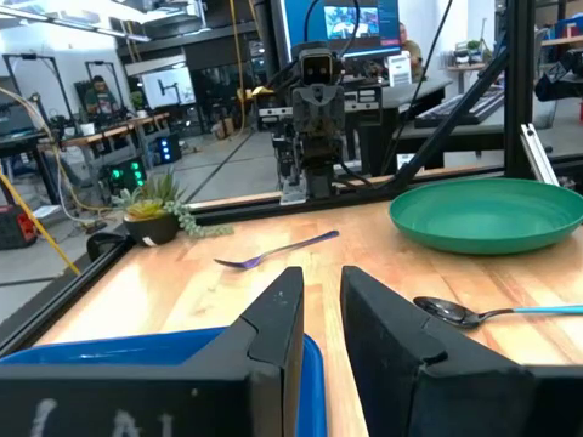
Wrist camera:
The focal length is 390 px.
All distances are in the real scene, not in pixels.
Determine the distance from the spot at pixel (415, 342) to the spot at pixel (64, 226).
approximately 4572 millimeters

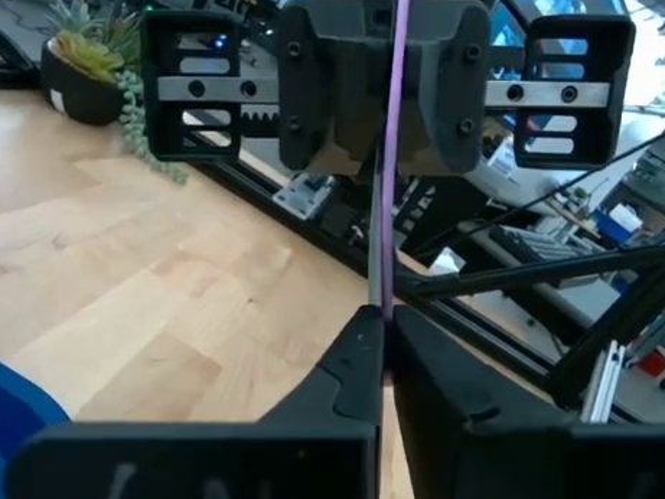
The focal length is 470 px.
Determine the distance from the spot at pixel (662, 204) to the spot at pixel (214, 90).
approximately 5705 millimeters

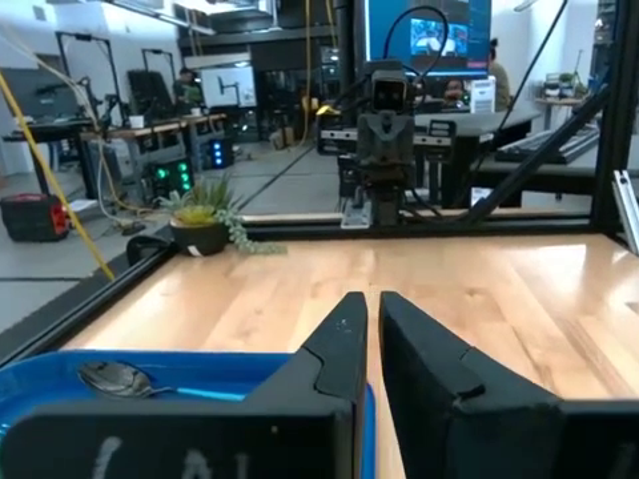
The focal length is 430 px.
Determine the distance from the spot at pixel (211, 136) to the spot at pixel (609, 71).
approximately 5641 millimeters

